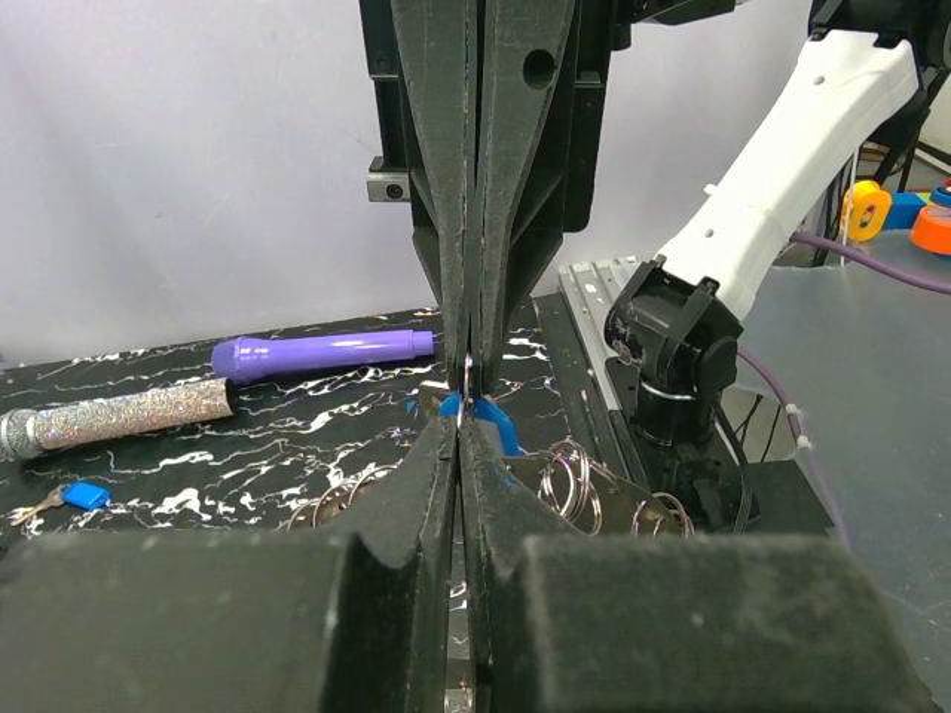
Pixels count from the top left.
To tow the purple pen at pixel x=242, y=360 over to the blue-tagged key at pixel x=86, y=496, which way should the robot drag it, left or right?
left
To crop the purple pen at pixel x=242, y=360 out of the photo while keeping the blue-tagged key at pixel x=86, y=496, which edge should you trim from: top or bottom?
top
Of the two ends of the x-interval covering the purple pen at pixel x=242, y=360 and the blue-tagged key at pixel x=86, y=496, which, right or left, is set by the blue-tagged key at pixel x=86, y=496?
left
Were the photo printed and hung upside down on a wall, which of the purple pen at pixel x=242, y=360 or the blue-tagged key at pixel x=86, y=496 would be seen nearer the ceiling?
the blue-tagged key
